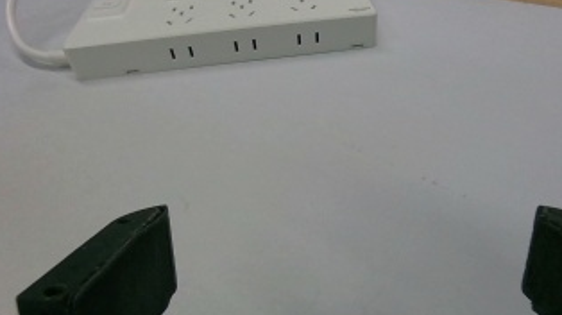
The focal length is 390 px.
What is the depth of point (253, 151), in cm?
20.8
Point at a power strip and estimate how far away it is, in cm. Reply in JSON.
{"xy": [222, 27], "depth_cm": 26.0}
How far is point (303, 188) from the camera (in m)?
0.187
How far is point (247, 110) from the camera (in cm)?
23.5
